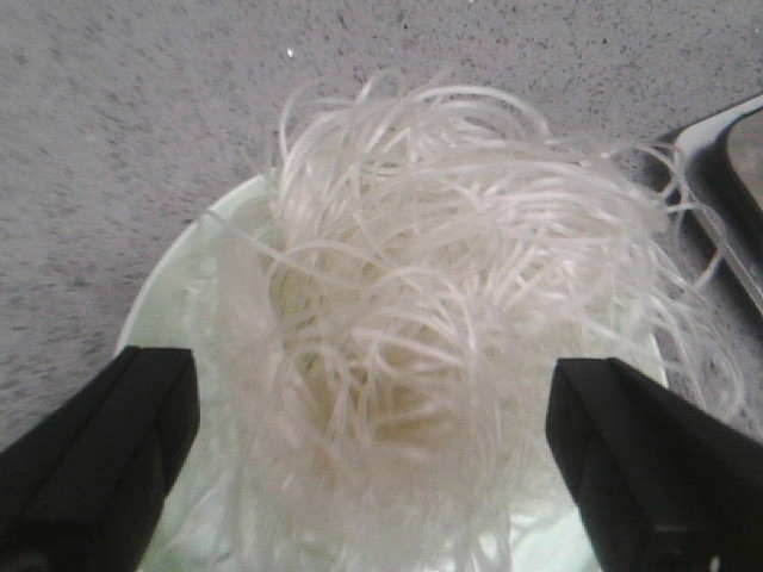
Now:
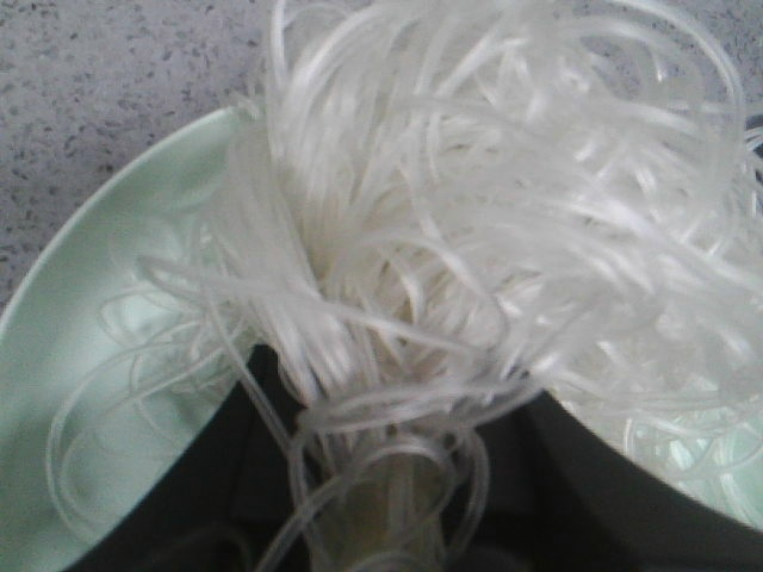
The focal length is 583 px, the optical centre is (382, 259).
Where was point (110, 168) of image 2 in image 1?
[188, 221]
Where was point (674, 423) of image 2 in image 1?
hidden
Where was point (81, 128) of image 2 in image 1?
[170, 198]
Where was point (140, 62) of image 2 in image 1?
[205, 153]
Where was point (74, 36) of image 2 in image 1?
[162, 141]
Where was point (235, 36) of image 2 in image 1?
[264, 130]
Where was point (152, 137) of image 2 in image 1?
[213, 199]
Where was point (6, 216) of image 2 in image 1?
[128, 256]
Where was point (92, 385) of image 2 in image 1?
hidden
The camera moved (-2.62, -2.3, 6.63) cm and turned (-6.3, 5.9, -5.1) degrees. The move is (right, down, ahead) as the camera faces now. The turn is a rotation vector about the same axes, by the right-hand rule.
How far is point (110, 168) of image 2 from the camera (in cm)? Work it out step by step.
In image 1: (188, 221)
Lens distortion: small
Corrected for the turn = (188, 221) rotated by (6.3, -5.9, 5.1) degrees = (123, 132)
Shift in y = 132 − 168 = -36 px
Pixels from centre = 132 − 259 = -127 px
Depth = (focal length × move down − pixels from centre × move ahead) ÷ shift = (583 × (-2.3) − (-127) × 6.63) ÷ (-36) = (-1340.9 − (-842.01)) ÷ (-36) = -498.89 ÷ (-36) = 13.9 cm
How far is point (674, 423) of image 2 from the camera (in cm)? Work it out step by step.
In image 1: hidden, so can't triangulate
Depth by eye ≈ 14.8 cm
